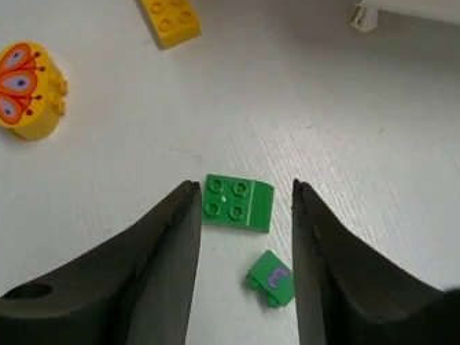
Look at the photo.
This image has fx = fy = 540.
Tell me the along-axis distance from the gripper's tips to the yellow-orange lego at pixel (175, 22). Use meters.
0.232 meters
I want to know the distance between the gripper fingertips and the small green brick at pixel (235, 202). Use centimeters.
21.0 centimeters
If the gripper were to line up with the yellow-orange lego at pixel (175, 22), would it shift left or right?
left
